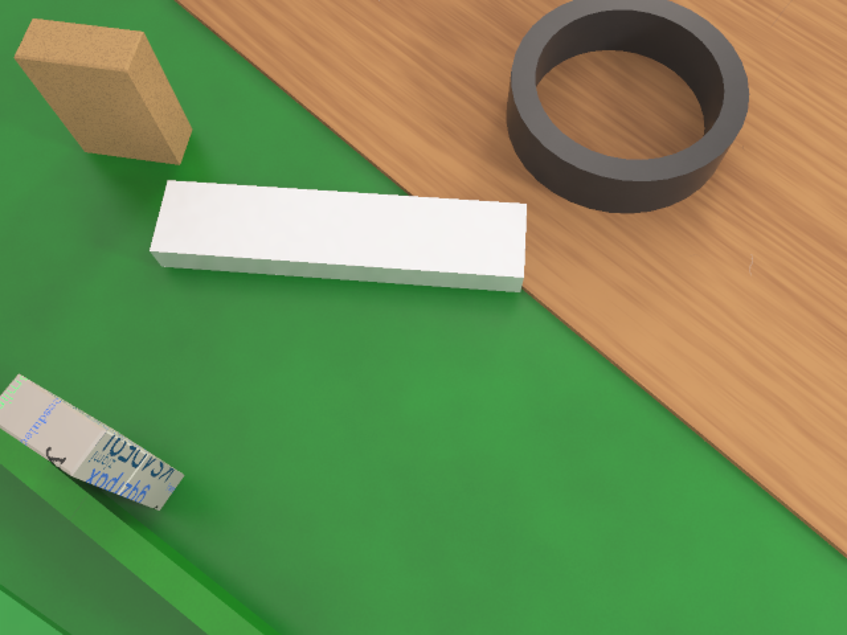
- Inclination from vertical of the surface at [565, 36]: 0°
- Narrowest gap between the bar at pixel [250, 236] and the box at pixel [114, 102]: 1.8 cm
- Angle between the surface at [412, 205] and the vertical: 90°
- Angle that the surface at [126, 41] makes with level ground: 0°
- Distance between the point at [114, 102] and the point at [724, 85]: 24.1 cm
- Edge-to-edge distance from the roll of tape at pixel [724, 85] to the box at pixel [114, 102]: 13.8 cm
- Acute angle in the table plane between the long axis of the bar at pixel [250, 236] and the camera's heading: 82°
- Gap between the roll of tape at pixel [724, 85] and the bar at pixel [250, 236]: 1.9 cm
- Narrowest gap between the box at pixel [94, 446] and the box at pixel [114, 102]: 11.7 cm
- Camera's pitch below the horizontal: 67°
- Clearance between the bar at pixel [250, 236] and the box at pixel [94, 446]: 6.7 cm
